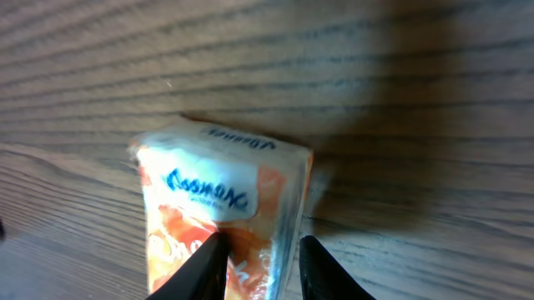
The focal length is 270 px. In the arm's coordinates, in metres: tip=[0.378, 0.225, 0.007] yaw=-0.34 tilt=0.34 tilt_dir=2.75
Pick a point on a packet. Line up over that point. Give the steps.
Packet: at (225, 176)
Going straight down, the gripper lands at: (264, 248)
Gap right in the picture ≈ -0.011 m
Gap up in the picture ≈ 0.029 m
Picture right, in the arm's axes = (cos(yaw), sin(yaw)) = (cos(-0.34), sin(-0.34)) = (0.943, -0.333)
Picture up, in the arm's axes = (-sin(yaw), cos(yaw)) = (0.333, 0.943)
Move = gap right × picture right + gap up × picture up = -0.011 × (0.943, -0.333) + 0.029 × (0.333, 0.943) = (-0.001, 0.031) m
New position = tip + move = (0.378, 0.225) + (-0.001, 0.031) = (0.377, 0.256) m
Length of the move = √((-0.001)² + 0.031²) = 0.031 m
Lined up to begin with (within 0.02 m)? 0.031 ≥ 0.02, so no
